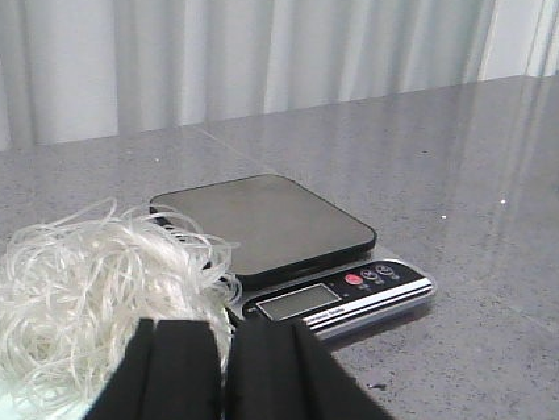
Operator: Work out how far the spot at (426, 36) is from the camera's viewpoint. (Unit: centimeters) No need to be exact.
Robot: About 103 centimeters
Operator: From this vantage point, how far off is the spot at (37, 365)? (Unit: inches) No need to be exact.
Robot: About 13 inches
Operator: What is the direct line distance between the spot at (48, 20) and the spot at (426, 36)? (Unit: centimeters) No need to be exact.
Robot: About 59 centimeters
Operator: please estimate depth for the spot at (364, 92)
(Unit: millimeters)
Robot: About 1000 millimeters
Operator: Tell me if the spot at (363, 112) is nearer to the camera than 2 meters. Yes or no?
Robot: Yes
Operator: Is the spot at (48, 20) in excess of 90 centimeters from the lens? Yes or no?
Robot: No
